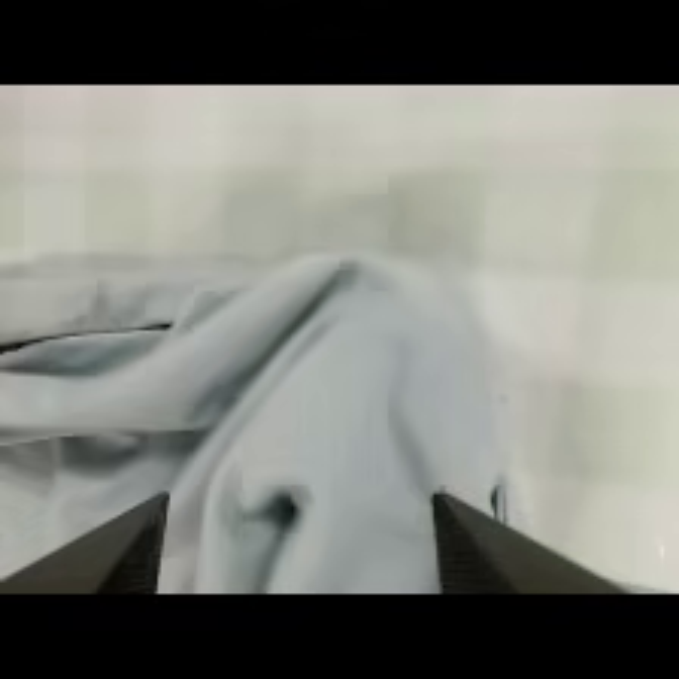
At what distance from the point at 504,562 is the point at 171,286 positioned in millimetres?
214

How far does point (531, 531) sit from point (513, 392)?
2.32 inches

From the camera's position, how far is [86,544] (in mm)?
154

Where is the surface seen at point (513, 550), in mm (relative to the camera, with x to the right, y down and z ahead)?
(48, 38, 153)

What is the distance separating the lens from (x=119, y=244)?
1.108 feet

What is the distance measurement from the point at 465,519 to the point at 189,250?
200mm

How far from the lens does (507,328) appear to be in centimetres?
27.8

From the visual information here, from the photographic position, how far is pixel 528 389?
278 mm

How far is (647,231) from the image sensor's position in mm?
253

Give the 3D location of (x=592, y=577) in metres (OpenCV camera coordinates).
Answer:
(0.060, 0.040, 0.140)

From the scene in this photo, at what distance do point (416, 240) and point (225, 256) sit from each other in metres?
0.09

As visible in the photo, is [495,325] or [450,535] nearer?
[450,535]

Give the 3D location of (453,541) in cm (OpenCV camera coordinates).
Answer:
(4.0, 4.2, 17.7)

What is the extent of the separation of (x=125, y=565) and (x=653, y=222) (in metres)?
0.22

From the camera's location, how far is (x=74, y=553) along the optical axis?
149 millimetres

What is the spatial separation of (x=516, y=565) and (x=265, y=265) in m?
0.20

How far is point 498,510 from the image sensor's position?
283 mm

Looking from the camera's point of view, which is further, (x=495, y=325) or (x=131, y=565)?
(x=495, y=325)

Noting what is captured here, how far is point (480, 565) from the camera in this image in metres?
0.16

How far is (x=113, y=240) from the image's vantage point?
0.34 metres
